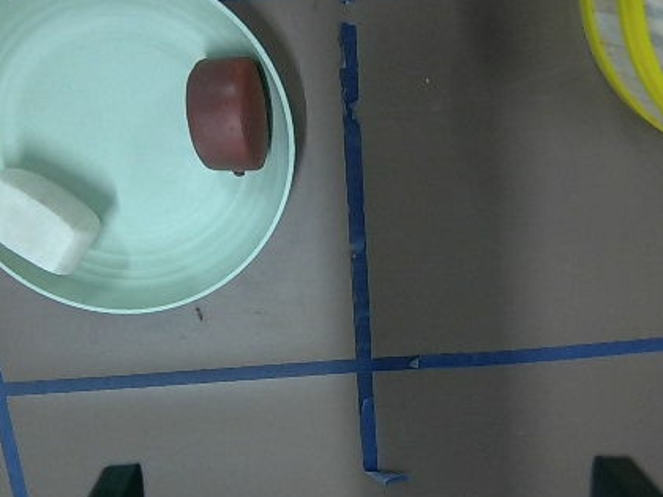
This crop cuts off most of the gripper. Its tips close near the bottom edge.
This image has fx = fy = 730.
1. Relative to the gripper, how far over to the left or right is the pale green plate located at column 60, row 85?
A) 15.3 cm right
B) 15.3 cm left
B
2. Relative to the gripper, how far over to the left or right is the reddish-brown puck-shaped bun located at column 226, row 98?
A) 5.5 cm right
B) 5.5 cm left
B
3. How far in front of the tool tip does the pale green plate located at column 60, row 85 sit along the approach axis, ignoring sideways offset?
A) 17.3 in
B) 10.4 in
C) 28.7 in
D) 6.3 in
B
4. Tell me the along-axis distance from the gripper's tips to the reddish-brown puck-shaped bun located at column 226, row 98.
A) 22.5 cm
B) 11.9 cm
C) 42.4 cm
A
